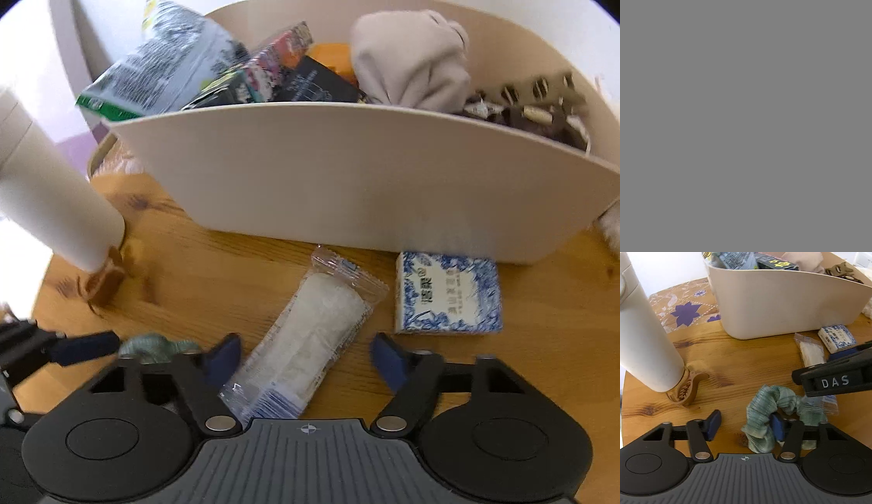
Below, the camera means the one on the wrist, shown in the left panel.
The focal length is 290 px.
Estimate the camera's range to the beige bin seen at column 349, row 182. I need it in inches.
approx. 4 inches

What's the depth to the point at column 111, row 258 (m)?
approx. 0.18 metres

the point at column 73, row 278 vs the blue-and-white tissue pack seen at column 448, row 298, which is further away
the point at column 73, row 278

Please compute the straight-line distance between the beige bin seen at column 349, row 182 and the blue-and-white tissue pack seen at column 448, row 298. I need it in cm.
approx. 8 centimetres

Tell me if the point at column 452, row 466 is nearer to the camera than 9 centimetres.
yes

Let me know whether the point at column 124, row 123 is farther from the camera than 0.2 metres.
no

